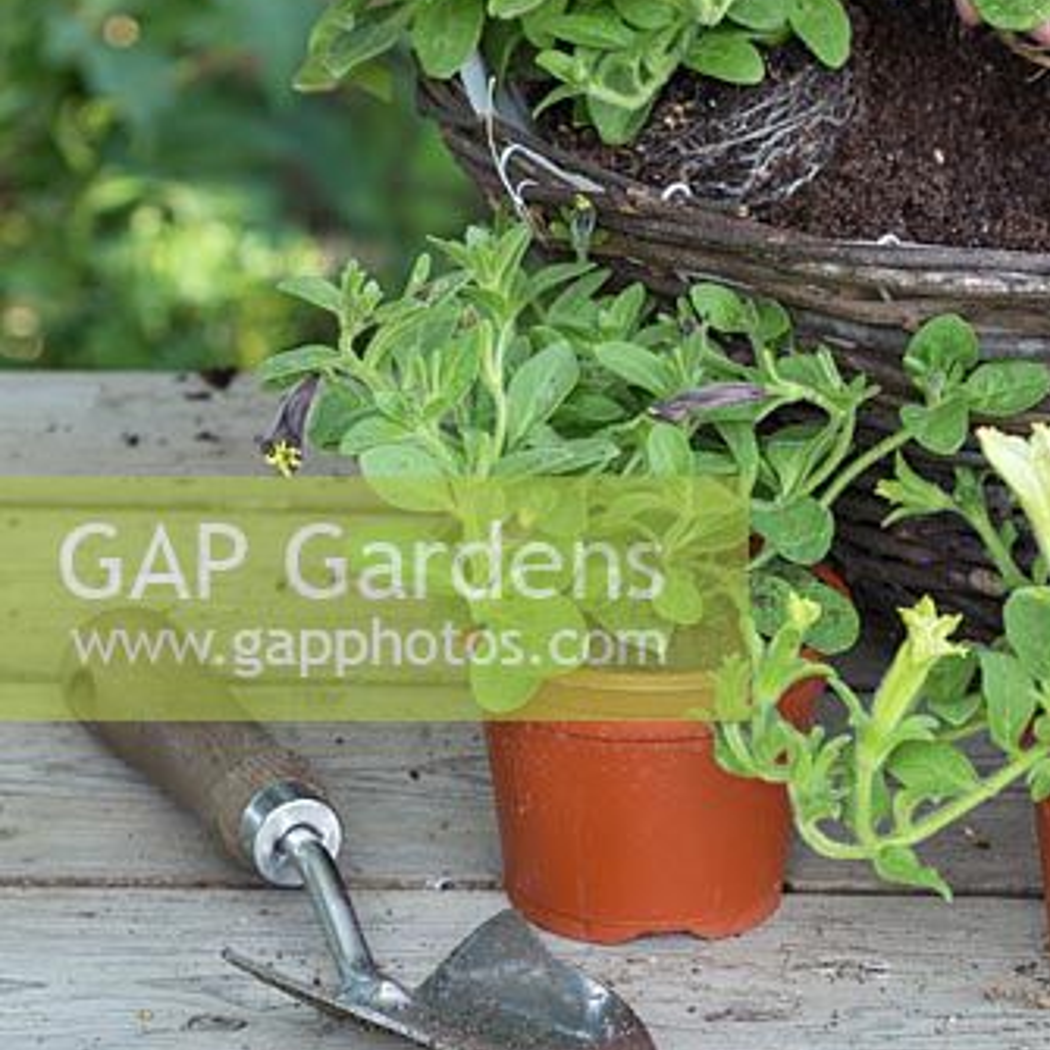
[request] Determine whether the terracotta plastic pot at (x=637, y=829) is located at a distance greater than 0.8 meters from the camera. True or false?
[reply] true
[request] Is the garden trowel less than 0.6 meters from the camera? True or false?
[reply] false
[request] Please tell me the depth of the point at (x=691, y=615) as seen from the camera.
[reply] Around 1.39 meters.
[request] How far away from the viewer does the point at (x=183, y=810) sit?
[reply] Somewhere near 1.52 meters.
